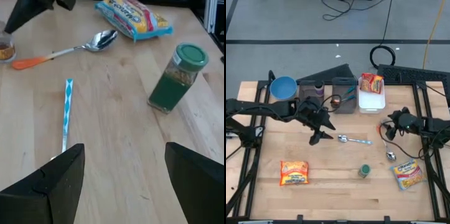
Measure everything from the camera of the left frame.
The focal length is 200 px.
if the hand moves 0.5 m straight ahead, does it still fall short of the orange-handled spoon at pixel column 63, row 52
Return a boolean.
false
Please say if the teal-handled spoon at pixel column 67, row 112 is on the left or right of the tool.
My answer: left.
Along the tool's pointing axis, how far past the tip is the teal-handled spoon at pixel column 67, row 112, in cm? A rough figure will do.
Approx. 18 cm.
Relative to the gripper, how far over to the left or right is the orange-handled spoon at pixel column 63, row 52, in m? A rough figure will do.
Something like 0.09 m to the left.
